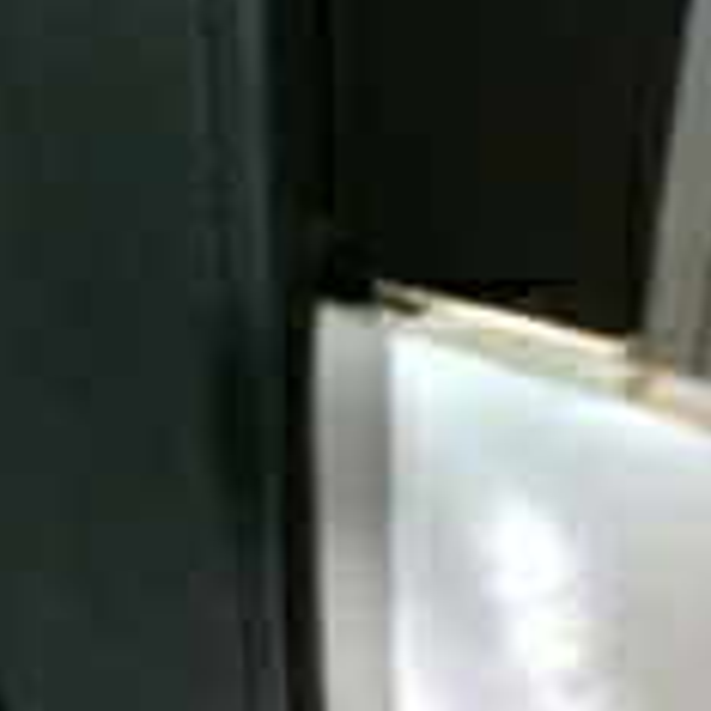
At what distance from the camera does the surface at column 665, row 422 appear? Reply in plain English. From where the picture was taken, the surface at column 665, row 422 is about 0.048 metres away.
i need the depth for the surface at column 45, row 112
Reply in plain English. From the lens, the surface at column 45, row 112 is about 0.089 metres away.
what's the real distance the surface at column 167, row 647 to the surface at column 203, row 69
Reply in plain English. In the real scene, the surface at column 167, row 647 and the surface at column 203, row 69 are separated by 0.064 metres, point to point.
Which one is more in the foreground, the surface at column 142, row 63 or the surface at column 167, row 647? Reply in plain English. In the comparison between the surface at column 142, row 63 and the surface at column 167, row 647, the closer to the camera is the surface at column 142, row 63.
